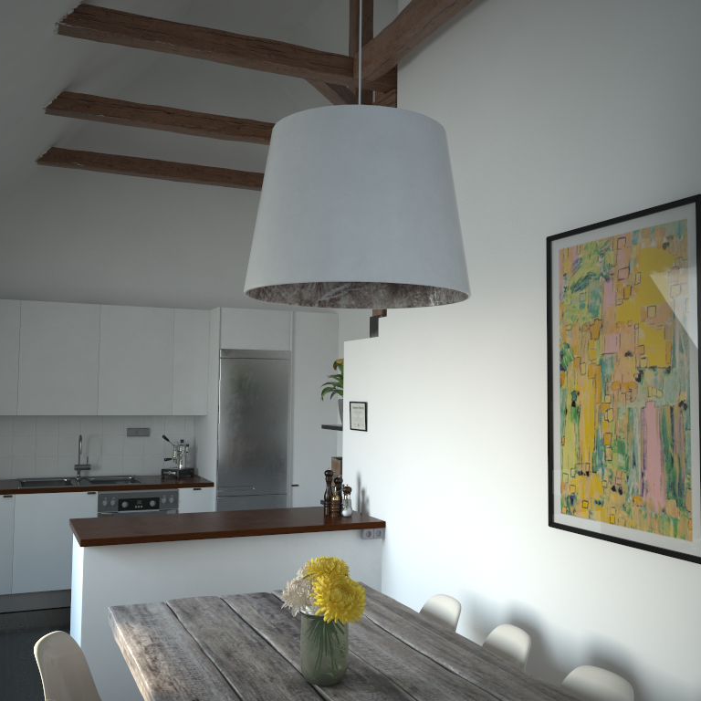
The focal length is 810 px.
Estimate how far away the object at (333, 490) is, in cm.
497.8
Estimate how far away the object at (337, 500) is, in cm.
489.5
